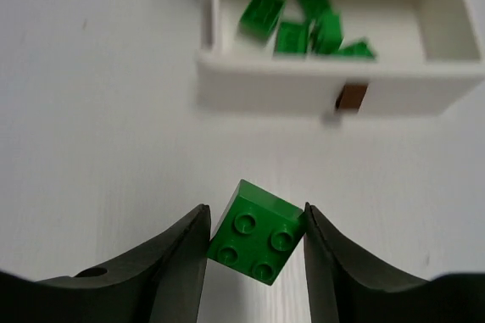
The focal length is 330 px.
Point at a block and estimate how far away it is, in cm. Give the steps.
Pixel: (259, 20)
Edge pixels: (247, 6), (277, 21)
Size in the image = sqrt((277 - 247)^2 + (21 - 6)^2) = 34 px
Real size: about 3.3 cm
Distance = focal length * real size / size in the image = 330 * 3.3 / 34 = 32.0 cm
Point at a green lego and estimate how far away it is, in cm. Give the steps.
Pixel: (260, 230)
Edge pixels: (239, 272), (277, 196)
Size in the image = sqrt((277 - 239)^2 + (272 - 196)^2) = 85 px
Real size: about 3.3 cm
Distance = focal length * real size / size in the image = 330 * 3.3 / 85 = 12.8 cm
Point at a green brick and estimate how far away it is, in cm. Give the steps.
Pixel: (326, 31)
Edge pixels: (328, 11), (328, 53)
Size in the image = 53 - 11 = 42 px
Real size: about 4.2 cm
Distance = focal length * real size / size in the image = 330 * 4.2 / 42 = 33.0 cm
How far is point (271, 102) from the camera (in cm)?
30.2
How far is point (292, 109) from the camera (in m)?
0.320
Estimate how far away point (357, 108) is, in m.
0.294
